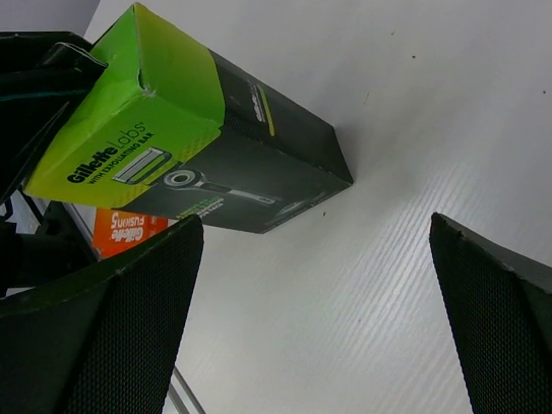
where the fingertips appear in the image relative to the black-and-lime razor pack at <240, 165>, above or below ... below
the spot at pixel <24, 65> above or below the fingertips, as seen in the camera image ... above
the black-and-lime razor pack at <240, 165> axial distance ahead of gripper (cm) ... 7.1
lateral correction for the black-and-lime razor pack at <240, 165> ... left
